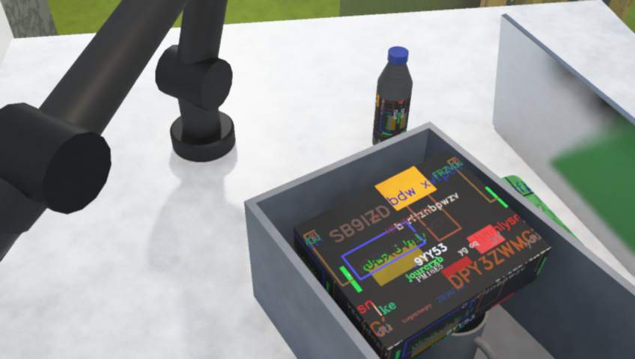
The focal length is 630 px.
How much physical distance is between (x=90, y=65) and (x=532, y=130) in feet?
2.044

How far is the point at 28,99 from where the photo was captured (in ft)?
3.581

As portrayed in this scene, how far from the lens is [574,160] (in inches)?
33.37

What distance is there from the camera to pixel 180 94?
0.905 meters

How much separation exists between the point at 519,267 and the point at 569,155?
310 mm

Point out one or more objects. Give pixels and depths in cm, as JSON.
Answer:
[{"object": "laptop", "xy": [568, 137], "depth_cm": 84.1}, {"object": "bottle", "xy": [392, 96], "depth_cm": 92.1}, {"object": "box", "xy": [420, 255], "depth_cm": 61.7}]

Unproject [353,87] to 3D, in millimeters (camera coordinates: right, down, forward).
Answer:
(64, -165, 1126)

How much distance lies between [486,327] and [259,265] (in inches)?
11.18

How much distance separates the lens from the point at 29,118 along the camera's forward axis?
543 mm

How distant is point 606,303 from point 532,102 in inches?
14.11

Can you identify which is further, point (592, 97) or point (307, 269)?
point (592, 97)

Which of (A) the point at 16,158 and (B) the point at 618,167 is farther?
(B) the point at 618,167

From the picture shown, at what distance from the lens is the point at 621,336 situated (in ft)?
2.046

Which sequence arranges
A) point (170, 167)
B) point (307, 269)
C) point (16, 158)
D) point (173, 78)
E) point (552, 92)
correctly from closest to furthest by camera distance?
point (16, 158), point (307, 269), point (552, 92), point (173, 78), point (170, 167)

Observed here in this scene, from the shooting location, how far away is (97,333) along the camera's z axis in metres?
0.753

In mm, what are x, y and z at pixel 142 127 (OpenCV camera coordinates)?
(-288, -86, 1038)

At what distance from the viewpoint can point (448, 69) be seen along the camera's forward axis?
46.08 inches

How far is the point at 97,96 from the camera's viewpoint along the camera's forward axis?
0.587 meters
